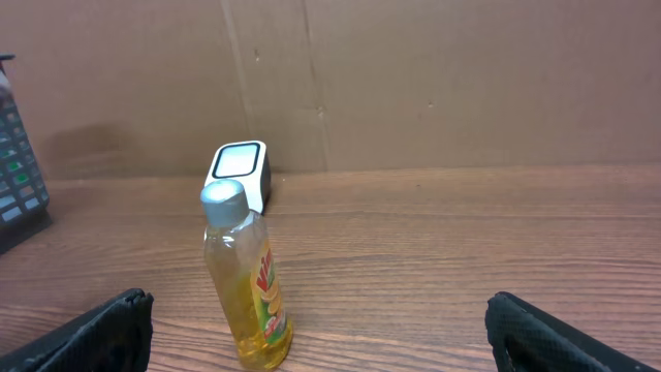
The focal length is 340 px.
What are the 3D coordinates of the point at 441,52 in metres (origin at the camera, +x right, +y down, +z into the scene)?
(0.179, -0.209, 0.525)

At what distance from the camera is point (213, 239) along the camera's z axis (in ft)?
0.788

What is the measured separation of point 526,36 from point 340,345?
499 mm

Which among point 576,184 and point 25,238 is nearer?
point 576,184

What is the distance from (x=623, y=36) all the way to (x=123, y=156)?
3.081 feet

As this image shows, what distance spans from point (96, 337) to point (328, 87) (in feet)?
1.829

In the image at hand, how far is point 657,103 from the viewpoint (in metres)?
0.493

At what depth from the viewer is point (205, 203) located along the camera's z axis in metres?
0.232

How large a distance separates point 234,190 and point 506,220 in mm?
363

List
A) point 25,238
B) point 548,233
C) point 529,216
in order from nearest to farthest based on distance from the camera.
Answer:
point 548,233 < point 529,216 < point 25,238

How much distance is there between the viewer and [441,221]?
454 mm

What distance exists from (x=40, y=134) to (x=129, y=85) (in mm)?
307

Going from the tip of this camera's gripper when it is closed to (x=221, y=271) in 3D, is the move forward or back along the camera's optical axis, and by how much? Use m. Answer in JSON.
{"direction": "forward", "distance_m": 0.146}

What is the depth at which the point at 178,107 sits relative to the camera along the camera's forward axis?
67.3 centimetres

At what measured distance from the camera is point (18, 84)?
2.413 ft

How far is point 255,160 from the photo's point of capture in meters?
0.540

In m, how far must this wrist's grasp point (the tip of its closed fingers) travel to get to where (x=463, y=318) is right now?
0.262

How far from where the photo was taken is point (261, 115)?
64.0cm

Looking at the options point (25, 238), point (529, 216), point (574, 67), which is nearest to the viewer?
point (529, 216)

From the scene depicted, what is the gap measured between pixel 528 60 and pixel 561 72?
0.172 ft

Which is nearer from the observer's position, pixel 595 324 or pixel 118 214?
pixel 595 324

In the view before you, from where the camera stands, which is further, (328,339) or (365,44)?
(365,44)

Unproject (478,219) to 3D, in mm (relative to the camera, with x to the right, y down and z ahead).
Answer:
(202, 47, 446)

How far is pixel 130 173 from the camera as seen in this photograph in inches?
30.48

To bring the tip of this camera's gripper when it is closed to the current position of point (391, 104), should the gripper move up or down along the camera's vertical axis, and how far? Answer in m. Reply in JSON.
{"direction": "up", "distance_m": 0.172}

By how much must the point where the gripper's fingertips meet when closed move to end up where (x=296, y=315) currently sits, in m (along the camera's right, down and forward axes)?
(-0.031, 0.097, 0.241)

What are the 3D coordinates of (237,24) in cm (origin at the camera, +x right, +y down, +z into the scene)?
(-15.6, -27.7, 57.5)
